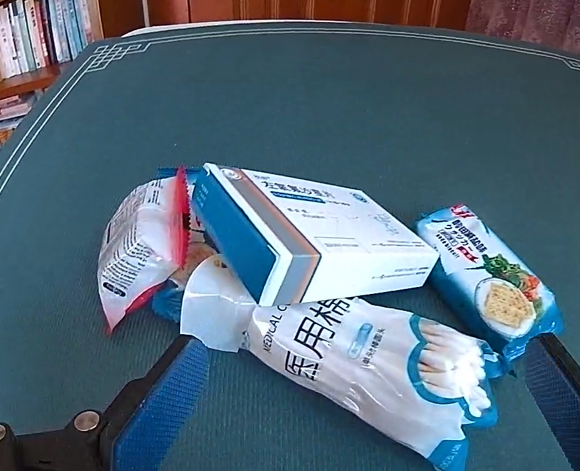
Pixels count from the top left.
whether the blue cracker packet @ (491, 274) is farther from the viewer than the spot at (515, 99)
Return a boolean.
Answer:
False
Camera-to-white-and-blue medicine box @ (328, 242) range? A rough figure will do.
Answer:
14 centimeters.
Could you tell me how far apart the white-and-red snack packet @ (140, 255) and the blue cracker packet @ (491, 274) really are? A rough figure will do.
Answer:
16 centimeters.
